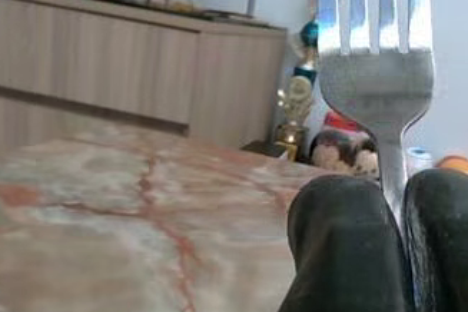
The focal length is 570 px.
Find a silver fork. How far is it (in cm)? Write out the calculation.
Position in the image: (378, 88)
Edges: (320, 55), (431, 50)
Size in the image = sqrt((431 - 320)^2 + (55 - 50)^2) = 111 px
True size: about 2.3 cm
Depth = focal length * true size / size in the image = 570 * 2.3 / 111 = 11.8 cm
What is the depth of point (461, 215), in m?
0.076
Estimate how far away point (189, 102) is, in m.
0.921
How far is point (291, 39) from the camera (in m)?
1.431
